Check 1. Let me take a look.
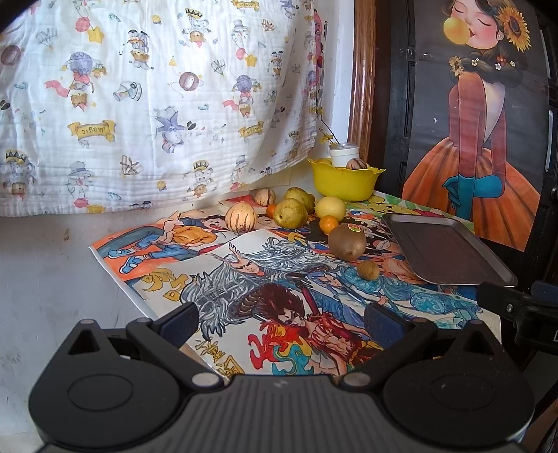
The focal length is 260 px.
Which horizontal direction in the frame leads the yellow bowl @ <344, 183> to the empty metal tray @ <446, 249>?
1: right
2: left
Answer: 1
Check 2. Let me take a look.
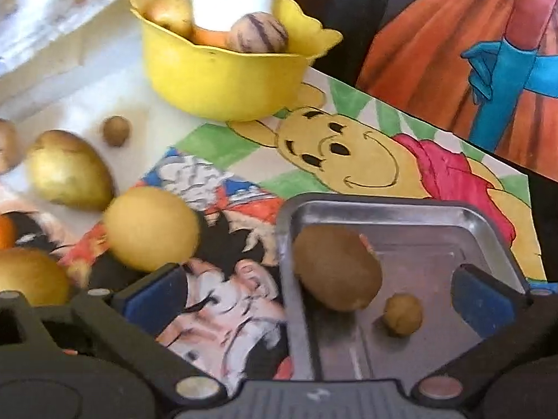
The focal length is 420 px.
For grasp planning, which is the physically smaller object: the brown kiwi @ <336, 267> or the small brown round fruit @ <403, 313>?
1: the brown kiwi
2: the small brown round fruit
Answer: 2
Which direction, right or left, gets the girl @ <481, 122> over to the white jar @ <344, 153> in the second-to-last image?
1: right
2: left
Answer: 2
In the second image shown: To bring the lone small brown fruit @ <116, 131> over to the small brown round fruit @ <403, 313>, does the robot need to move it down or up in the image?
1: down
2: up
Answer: 1
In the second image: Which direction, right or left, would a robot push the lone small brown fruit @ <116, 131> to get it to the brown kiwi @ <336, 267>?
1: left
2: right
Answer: 2
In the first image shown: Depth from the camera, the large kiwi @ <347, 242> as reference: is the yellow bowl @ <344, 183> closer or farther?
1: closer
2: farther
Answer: 2
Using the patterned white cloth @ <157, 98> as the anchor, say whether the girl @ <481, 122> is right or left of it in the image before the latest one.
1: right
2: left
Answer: 1
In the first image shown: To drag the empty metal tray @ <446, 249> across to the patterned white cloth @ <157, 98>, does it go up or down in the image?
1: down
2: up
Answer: 2
